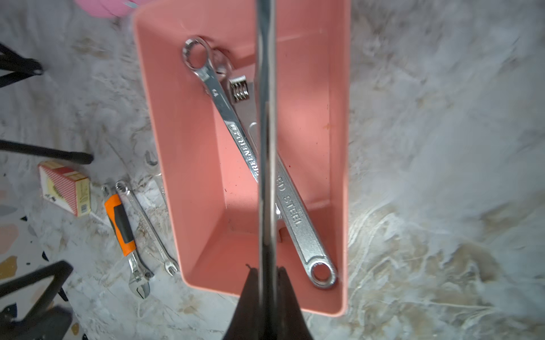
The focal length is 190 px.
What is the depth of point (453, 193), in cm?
18.3
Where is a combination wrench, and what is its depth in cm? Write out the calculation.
Pixel: (123, 189)
Opposite edges: (118, 180), (175, 273)
Size in pixels = √((175 - 118)² + (273 - 180)²) = 109 px
Physical size ≈ 17.0 cm
Distance = focal length · physical size / size in pixels = 190 · 17.0 / 109 = 29.6 cm
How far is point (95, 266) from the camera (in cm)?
39.0
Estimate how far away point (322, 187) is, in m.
0.21
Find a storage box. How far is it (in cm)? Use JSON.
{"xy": [65, 186], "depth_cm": 32.4}
